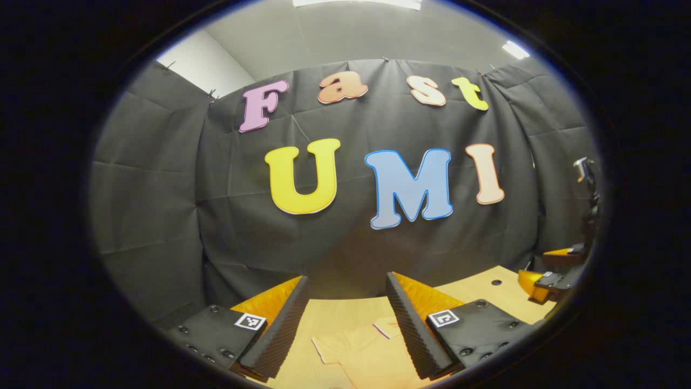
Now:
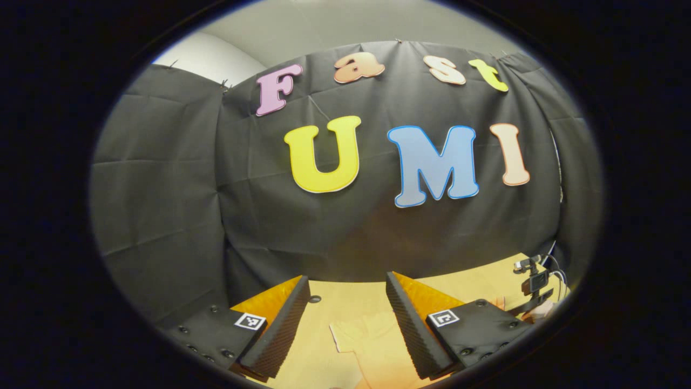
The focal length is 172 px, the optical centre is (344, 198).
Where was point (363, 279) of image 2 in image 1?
[341, 296]
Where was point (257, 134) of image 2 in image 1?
[238, 151]
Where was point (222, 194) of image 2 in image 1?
[201, 209]
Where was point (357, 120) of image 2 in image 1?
[337, 143]
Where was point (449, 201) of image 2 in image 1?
[424, 222]
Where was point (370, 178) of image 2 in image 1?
[347, 201]
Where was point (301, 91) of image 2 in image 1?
[285, 109]
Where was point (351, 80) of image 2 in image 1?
[334, 101]
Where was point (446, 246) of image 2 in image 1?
[422, 264]
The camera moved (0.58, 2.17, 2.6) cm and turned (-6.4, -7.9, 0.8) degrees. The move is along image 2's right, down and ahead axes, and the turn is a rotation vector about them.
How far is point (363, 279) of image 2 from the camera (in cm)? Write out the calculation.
Match in image 1: (341, 296)
Lens distortion: too large to triangulate
Estimated depth ~ 73.3 cm
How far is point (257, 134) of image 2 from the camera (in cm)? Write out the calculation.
Match in image 1: (238, 151)
Lens distortion: too large to triangulate
Estimated depth ~ 91.3 cm
